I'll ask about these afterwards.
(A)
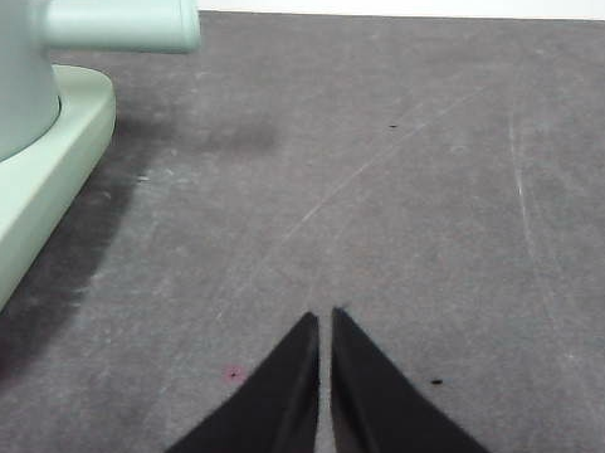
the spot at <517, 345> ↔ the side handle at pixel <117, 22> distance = 25.8 cm.
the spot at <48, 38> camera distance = 29.5 cm.
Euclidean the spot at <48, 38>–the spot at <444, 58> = 39.9 cm.
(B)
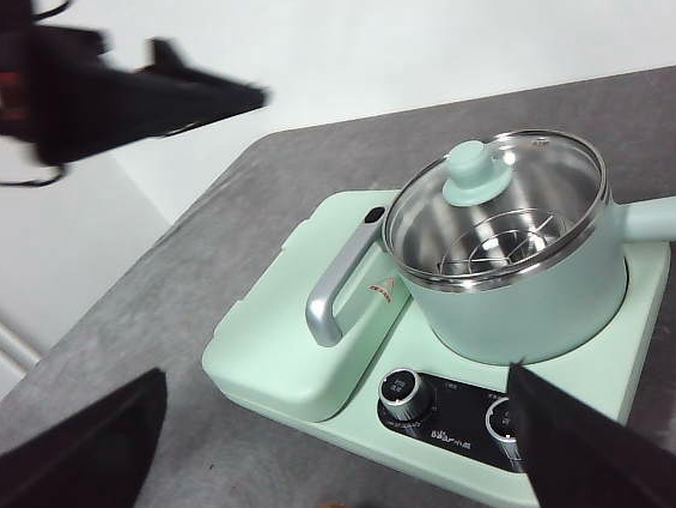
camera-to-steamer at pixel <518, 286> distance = 33.1 cm.
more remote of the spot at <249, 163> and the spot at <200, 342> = The spot at <249, 163>.
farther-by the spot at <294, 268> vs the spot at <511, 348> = 17.3 cm.
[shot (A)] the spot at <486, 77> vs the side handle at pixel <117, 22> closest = The side handle at pixel <117, 22>.
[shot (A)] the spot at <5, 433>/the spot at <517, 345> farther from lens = The spot at <517, 345>.
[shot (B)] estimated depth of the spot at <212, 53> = 103.3 cm.
